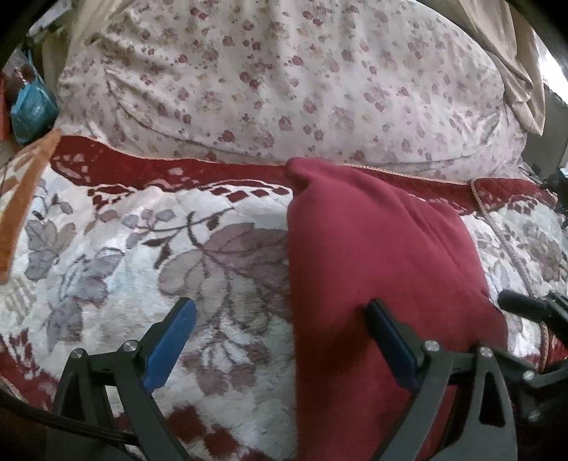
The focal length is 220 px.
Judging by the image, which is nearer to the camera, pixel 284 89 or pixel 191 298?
pixel 191 298

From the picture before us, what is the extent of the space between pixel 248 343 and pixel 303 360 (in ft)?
0.193

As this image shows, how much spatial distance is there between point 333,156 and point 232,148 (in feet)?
0.656

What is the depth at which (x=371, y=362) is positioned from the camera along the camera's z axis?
3.90 inches

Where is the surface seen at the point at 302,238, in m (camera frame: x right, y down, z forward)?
(0.014, 0.001, 0.145)

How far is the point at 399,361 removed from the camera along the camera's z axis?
0.224 ft

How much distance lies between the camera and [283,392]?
0.418ft

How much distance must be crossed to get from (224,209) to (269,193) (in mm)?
74

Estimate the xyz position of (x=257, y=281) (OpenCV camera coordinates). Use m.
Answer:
(-0.020, 0.039, 0.188)

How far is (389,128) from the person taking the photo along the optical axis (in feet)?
1.228

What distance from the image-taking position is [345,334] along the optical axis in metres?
0.105

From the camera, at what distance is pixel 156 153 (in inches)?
15.22

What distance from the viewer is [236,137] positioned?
1.251ft

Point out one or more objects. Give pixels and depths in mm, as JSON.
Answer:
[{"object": "small garment", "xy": [373, 255], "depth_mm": 133}, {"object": "pale rose-print quilt", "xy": [284, 82], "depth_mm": 344}]

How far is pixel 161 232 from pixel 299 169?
0.556ft

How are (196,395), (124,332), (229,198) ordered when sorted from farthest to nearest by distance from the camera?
1. (229,198)
2. (124,332)
3. (196,395)

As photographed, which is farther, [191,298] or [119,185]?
[119,185]

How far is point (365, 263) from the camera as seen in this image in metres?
0.129
